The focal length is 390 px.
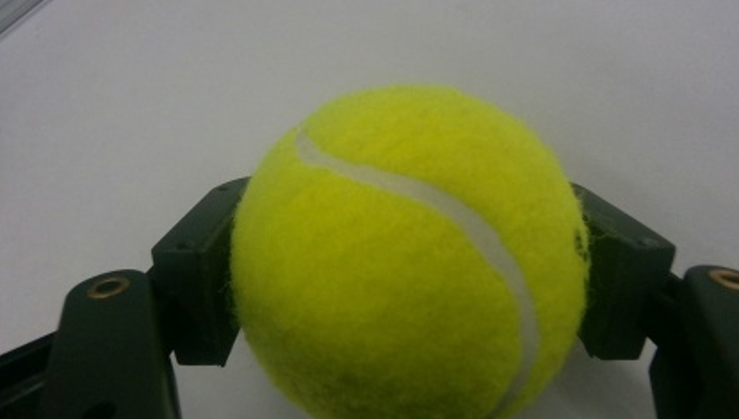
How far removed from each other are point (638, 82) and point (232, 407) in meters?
0.155

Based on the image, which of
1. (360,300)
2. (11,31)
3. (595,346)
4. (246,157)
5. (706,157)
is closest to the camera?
(360,300)

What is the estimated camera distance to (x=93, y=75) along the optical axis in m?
0.169

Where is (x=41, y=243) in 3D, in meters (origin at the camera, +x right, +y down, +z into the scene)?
(-0.121, 0.013, 0.141)

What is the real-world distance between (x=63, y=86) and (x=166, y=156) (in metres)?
0.074

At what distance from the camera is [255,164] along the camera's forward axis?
13.6 cm

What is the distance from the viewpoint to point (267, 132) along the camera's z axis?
0.140 metres

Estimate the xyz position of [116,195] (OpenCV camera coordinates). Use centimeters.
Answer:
(-9.4, -0.5, 14.2)

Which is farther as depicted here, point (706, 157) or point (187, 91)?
point (187, 91)

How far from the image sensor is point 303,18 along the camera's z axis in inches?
6.19

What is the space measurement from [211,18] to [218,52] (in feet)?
0.069

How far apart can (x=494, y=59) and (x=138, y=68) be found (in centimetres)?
14.7

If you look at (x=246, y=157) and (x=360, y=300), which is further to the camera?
(x=246, y=157)

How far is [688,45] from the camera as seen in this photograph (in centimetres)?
12.1

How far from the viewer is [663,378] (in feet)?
0.222

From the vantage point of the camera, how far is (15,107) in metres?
0.171

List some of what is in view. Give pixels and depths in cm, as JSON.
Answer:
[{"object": "tennis ball", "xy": [406, 264], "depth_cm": 5.7}]

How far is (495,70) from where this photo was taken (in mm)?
131
